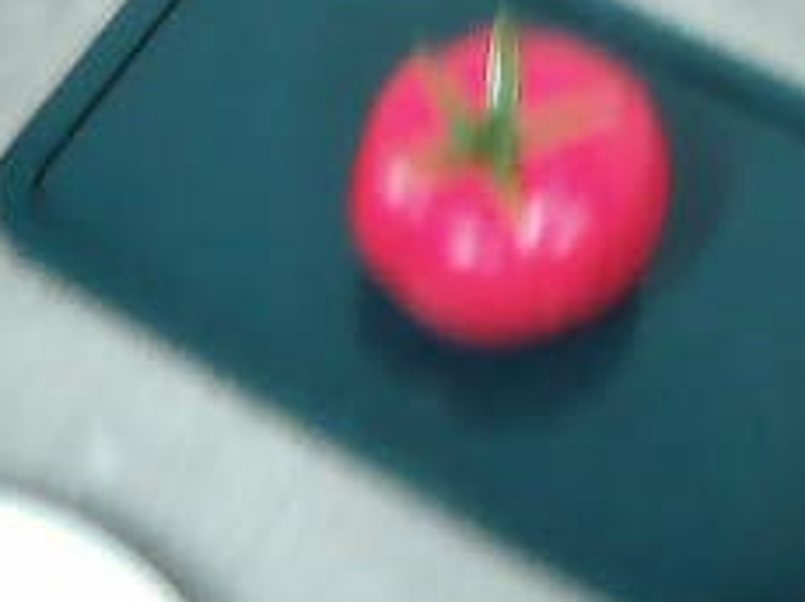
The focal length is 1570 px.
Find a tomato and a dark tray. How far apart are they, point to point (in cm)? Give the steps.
Tomato: pixel (509, 187), depth ≈ 37.5 cm
Dark tray: pixel (726, 456), depth ≈ 41.1 cm
Gap in the image plane ≈ 9.1 cm
Depth gap = 41.1 − 37.5 = 3.6 cm
Distance = √(gap in the image plane² + depth gap²) = √(9.1² + 3.6²) = 9.8 cm
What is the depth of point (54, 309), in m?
0.438
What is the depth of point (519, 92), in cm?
38.2
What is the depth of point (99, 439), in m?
0.423
